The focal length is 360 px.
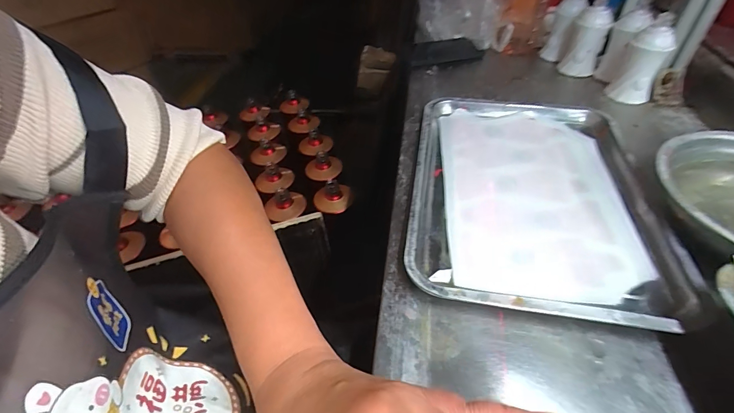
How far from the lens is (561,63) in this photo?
0.66 meters

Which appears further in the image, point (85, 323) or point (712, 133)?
point (712, 133)

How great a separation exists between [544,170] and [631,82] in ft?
0.82

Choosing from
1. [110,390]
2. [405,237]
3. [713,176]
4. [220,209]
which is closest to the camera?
[110,390]

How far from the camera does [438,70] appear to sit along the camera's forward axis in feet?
2.21

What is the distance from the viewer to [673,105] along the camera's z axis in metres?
0.56

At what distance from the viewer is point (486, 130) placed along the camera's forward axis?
1.678ft

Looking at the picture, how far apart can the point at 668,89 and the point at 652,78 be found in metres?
0.06

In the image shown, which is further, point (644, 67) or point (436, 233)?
point (644, 67)

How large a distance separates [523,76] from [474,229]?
402 millimetres

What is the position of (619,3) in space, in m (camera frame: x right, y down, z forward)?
(0.520, -0.418, 0.740)

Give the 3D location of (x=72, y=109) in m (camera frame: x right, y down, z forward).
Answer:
(-0.173, -0.057, 0.211)

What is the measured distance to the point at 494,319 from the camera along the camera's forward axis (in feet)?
1.04

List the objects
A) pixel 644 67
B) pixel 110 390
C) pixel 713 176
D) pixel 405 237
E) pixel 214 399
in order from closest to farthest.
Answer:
pixel 110 390 < pixel 214 399 < pixel 405 237 < pixel 713 176 < pixel 644 67

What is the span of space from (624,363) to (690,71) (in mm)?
530

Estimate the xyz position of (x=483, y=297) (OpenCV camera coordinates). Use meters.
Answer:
(0.100, 0.078, 0.309)

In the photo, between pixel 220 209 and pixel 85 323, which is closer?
pixel 85 323

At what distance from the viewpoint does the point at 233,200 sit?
28.1 cm

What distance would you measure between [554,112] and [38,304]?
583 millimetres

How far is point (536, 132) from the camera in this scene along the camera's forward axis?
1.649 feet

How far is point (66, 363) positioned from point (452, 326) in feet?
0.85

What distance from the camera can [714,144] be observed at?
412mm

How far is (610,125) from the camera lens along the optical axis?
49.0 cm
